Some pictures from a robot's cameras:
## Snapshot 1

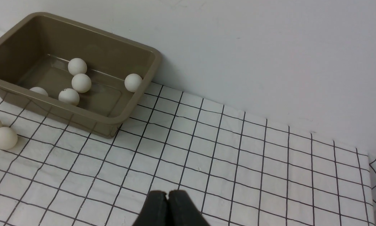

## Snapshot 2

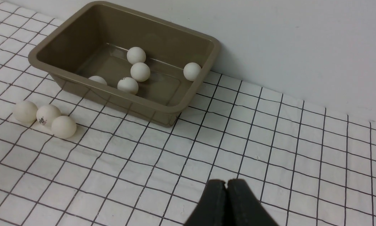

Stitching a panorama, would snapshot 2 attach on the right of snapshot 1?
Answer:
no
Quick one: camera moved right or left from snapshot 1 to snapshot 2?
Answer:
left
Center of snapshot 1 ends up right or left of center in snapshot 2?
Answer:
right
